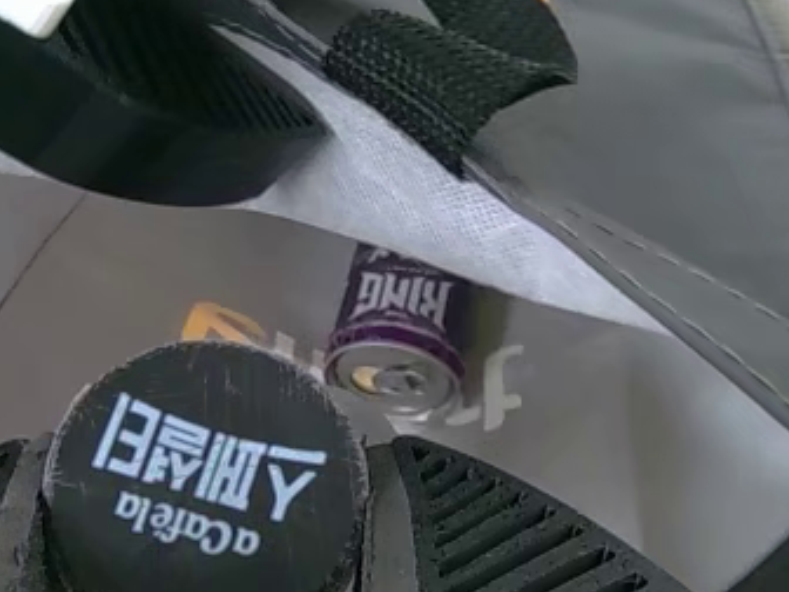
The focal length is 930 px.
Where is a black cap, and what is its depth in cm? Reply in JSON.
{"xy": [207, 466], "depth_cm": 10.6}
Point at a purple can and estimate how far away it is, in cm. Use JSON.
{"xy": [405, 313], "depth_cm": 35.3}
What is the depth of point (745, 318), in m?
0.140
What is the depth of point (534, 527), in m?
0.101
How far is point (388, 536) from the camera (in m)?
0.098
